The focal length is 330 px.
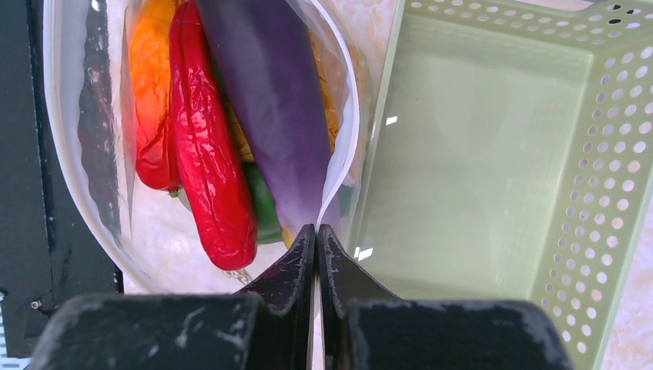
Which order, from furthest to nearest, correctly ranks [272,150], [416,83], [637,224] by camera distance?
[416,83], [637,224], [272,150]

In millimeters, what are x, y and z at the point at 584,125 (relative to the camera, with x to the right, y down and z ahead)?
(237, -57, 303)

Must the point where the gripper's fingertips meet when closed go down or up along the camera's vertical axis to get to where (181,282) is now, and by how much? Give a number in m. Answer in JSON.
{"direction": "down", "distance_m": 0.075}

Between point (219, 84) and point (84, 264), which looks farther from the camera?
point (84, 264)

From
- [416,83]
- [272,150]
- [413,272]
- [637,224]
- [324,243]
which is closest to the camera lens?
[324,243]

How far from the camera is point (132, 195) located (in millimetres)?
322

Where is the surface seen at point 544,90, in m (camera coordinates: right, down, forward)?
(0.205, -0.091, 0.310)

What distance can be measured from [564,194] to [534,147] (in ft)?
0.170

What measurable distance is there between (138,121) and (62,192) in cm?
20.7

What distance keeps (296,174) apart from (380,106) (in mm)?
104

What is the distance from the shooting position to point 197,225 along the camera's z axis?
0.571 feet

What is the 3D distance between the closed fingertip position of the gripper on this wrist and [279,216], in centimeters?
3.0

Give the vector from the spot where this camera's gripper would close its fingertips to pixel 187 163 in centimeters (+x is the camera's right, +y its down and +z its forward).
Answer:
(-6.7, -3.3, 2.0)

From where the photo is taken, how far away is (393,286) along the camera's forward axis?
13.09 inches

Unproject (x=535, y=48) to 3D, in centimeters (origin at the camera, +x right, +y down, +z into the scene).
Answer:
(19.4, -12.8, 30.5)

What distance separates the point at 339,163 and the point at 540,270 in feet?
0.907

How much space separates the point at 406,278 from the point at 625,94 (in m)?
0.242

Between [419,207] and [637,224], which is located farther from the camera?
[419,207]

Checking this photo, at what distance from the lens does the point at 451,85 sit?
310mm

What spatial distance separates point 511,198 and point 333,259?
0.283 meters

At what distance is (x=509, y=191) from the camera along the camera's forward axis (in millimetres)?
321

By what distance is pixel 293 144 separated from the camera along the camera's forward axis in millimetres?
164

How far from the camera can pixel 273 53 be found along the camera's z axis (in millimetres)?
162

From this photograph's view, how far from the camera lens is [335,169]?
161 millimetres

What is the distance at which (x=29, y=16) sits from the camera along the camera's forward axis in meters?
0.298

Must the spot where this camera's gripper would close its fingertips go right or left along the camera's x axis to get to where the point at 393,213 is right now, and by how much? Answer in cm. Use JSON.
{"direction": "right", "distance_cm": 6.8}

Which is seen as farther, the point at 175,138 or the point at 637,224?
the point at 637,224
